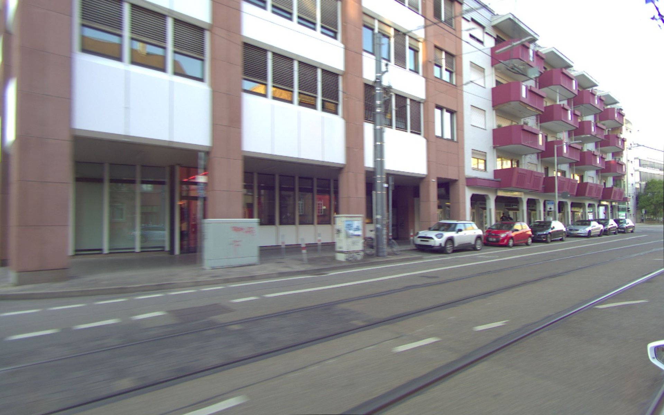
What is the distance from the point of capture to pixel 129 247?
1407 centimetres

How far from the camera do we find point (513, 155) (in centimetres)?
2594

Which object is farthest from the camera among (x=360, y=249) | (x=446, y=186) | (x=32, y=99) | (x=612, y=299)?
(x=446, y=186)

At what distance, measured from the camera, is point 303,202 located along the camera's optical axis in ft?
64.2

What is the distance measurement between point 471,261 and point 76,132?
1297 cm

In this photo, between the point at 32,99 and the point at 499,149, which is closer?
the point at 32,99

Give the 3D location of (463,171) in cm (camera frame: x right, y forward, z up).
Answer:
(814, 2146, 237)

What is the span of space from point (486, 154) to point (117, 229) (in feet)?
72.1

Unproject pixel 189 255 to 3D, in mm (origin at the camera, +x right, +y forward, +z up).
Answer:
(-5812, 13665, -1739)

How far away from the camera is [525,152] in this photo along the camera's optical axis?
2611 cm

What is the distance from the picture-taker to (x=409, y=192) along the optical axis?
24.2 metres

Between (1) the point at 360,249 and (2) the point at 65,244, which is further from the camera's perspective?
(1) the point at 360,249

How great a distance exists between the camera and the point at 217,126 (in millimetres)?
11593

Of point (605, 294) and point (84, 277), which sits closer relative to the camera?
point (605, 294)

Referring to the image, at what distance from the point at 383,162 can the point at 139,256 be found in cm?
1140

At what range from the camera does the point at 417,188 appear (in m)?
19.4

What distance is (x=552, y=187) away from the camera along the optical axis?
26827 millimetres

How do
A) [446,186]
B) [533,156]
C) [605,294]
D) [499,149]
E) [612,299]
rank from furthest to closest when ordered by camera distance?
[533,156]
[499,149]
[446,186]
[605,294]
[612,299]

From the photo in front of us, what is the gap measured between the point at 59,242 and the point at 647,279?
14683 millimetres

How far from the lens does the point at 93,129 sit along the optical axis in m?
9.50

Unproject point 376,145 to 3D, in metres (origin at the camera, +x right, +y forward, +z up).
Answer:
(1.75, 14.17, 2.58)

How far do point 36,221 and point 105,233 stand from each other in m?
5.47

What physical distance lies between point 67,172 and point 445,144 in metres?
17.9
